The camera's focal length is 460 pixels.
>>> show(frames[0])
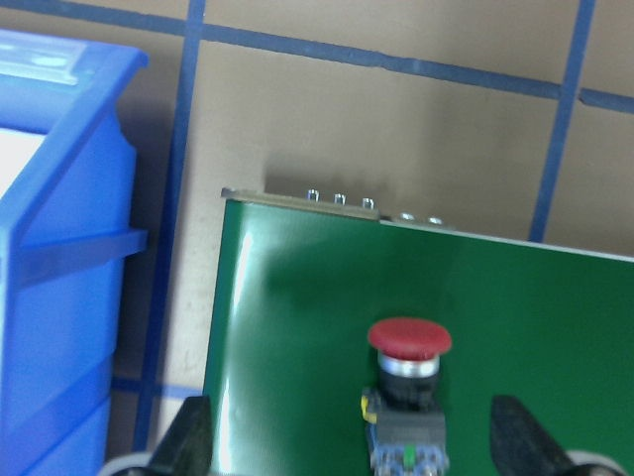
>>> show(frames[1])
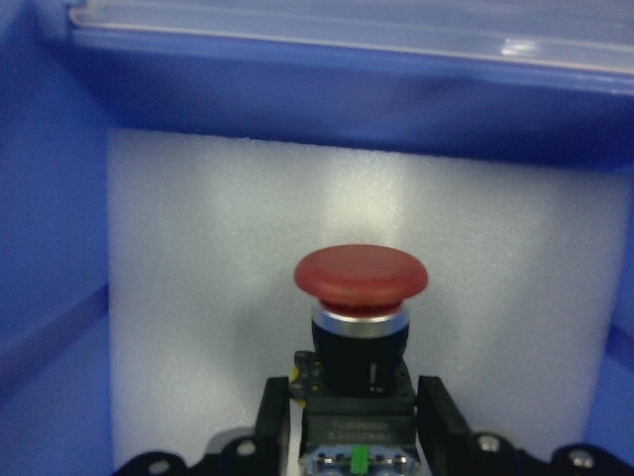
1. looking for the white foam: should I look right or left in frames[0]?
left
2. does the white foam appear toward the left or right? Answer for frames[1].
left
